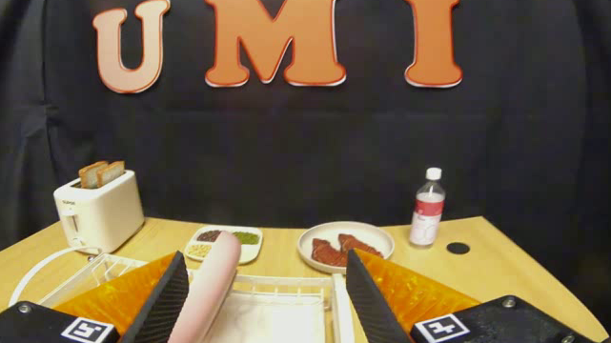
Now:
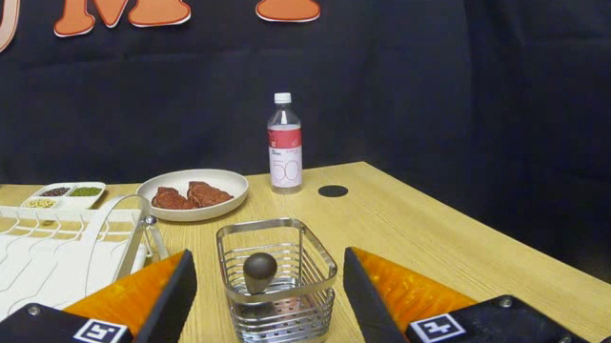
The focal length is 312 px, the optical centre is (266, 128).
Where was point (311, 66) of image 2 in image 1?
[448, 130]
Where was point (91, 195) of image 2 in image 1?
[253, 243]
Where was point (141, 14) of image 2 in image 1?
[297, 72]
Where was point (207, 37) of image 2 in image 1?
[357, 98]
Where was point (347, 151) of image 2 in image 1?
[469, 207]
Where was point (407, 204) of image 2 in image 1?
[509, 267]
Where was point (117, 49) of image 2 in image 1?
[270, 102]
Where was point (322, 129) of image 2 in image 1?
[450, 186]
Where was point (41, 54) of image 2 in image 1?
[186, 97]
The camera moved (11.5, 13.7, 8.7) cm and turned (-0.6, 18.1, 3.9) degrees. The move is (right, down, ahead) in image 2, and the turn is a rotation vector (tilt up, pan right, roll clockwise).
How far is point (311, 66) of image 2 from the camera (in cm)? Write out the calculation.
In image 1: (448, 130)
Lens distortion: too large to triangulate
Depth ≈ 69.5 cm
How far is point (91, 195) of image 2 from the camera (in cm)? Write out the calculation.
In image 1: (253, 243)
Lens distortion: too large to triangulate
Depth ≈ 50.3 cm
